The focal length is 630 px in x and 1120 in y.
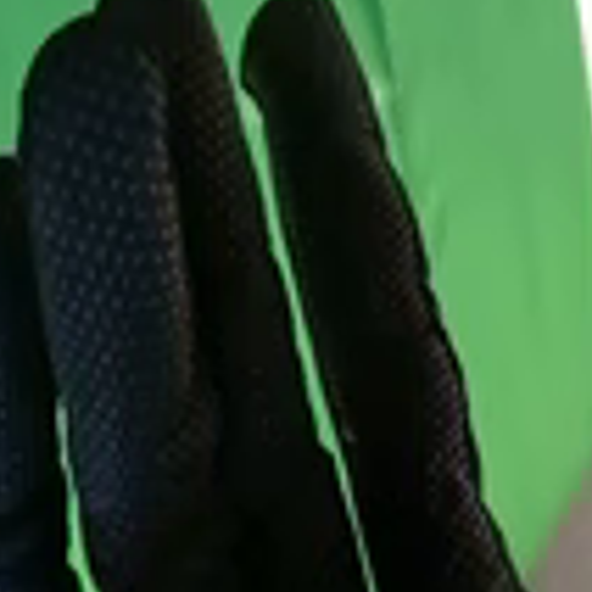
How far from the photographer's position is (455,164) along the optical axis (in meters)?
1.010

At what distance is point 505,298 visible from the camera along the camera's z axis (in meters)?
1.067

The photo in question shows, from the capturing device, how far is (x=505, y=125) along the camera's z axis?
3.459 ft

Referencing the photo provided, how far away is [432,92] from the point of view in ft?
3.218

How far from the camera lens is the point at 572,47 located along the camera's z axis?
44.48 inches
